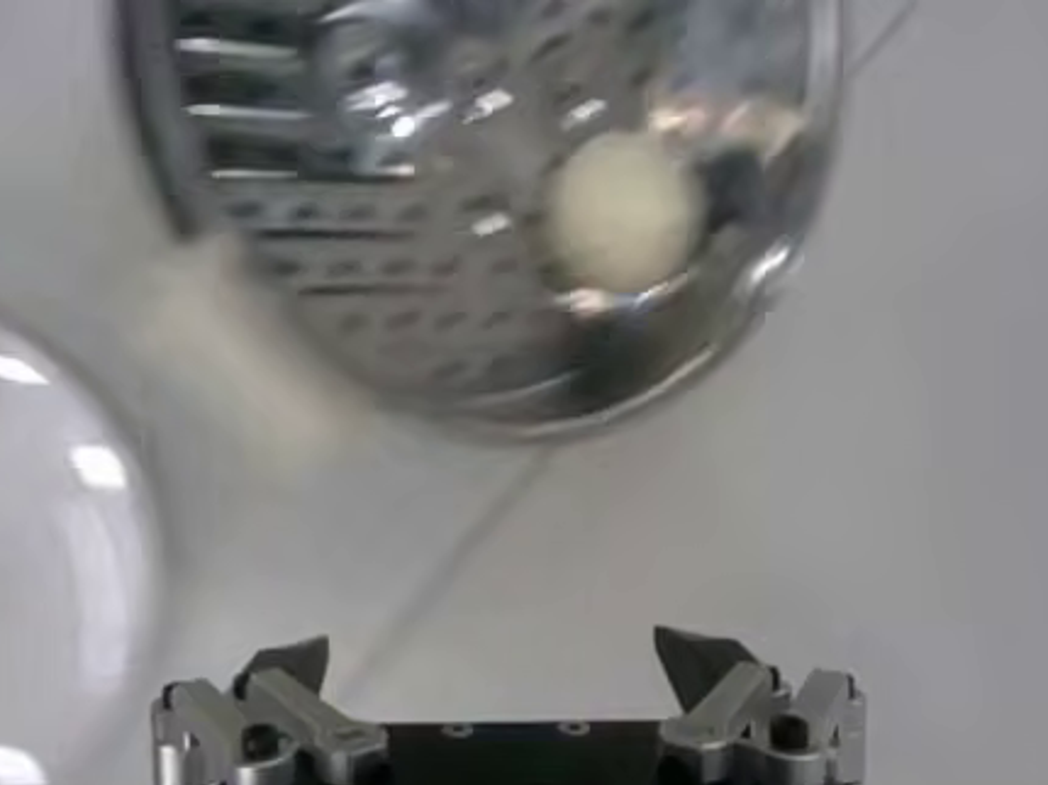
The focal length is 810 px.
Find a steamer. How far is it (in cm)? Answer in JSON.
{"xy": [408, 269], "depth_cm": 36.0}
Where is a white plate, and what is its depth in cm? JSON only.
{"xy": [40, 527], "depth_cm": 43.4}
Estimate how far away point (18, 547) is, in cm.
43.3
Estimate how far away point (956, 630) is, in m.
0.55
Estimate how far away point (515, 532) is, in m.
0.58
